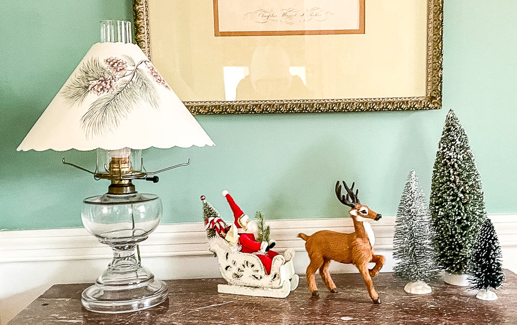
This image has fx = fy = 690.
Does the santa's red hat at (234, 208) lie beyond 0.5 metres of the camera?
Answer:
yes
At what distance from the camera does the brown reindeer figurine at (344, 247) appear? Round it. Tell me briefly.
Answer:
I'd say 1.10 metres.
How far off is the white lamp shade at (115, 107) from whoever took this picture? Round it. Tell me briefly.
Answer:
Maybe 1.03 metres.
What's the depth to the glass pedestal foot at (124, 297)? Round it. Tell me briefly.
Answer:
Roughly 1.10 metres.
